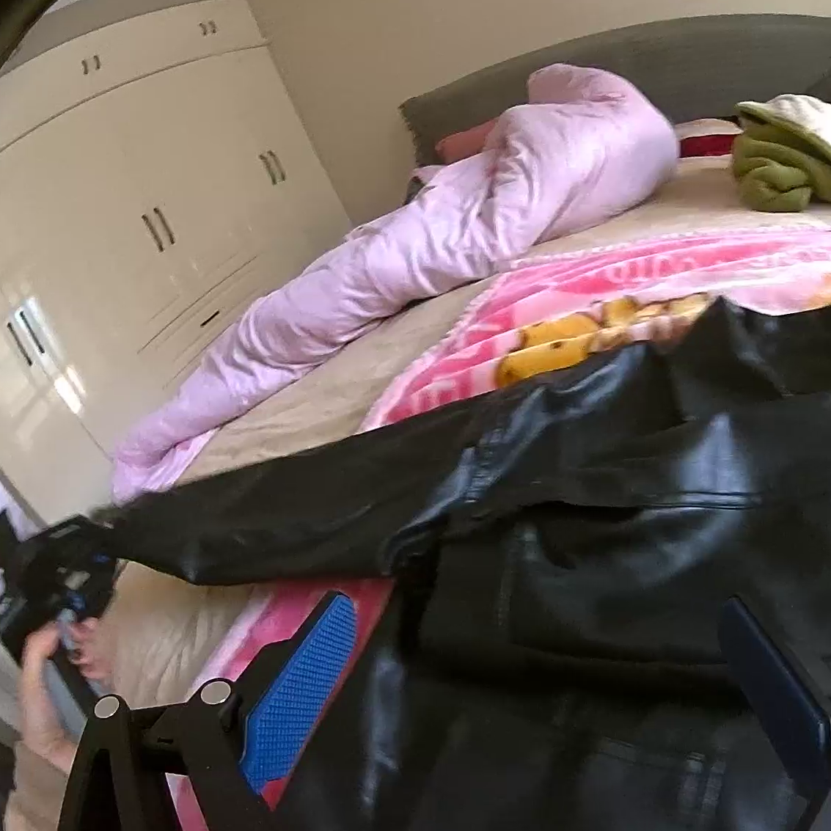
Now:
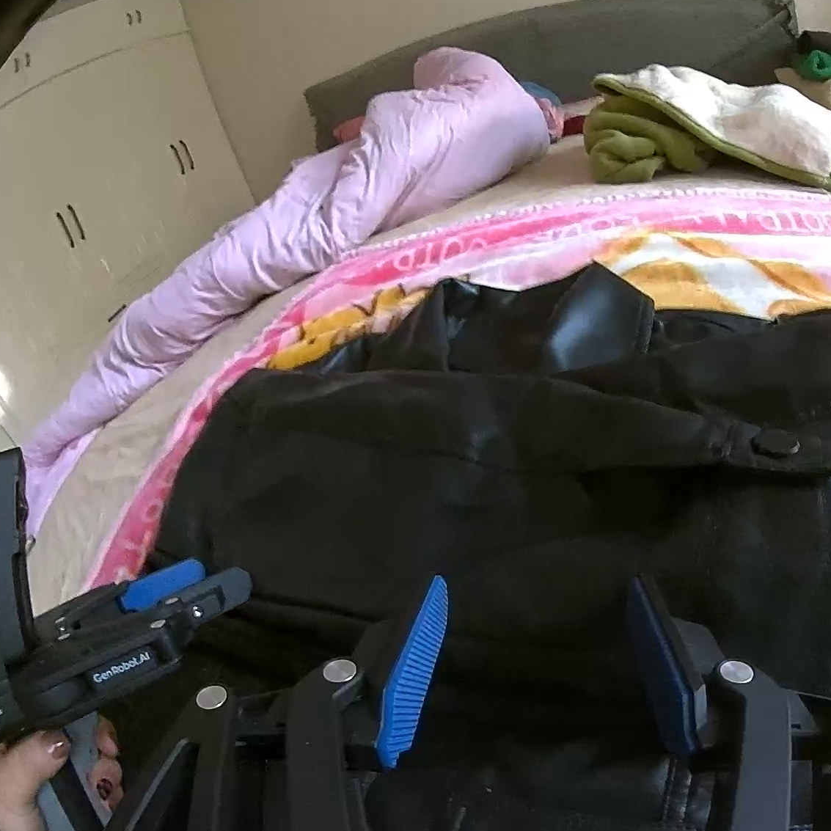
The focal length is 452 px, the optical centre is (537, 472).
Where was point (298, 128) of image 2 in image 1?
[397, 142]
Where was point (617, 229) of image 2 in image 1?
[825, 262]
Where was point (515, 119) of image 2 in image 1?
[657, 138]
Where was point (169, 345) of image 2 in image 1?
[307, 345]
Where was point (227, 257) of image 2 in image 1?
[382, 256]
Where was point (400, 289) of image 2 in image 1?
[630, 301]
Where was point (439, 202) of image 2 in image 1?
[594, 217]
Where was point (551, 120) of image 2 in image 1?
[670, 141]
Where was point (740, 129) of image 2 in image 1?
out of view
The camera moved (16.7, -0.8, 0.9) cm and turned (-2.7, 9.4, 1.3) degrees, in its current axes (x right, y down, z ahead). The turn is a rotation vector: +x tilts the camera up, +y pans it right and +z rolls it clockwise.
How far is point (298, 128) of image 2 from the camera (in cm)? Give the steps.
In image 1: (397, 142)
Lens distortion: too large to triangulate
Estimated depth ~ 160.7 cm
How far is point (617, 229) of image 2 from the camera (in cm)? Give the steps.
In image 1: (825, 262)
Lens distortion: too large to triangulate
Estimated depth ~ 41.4 cm
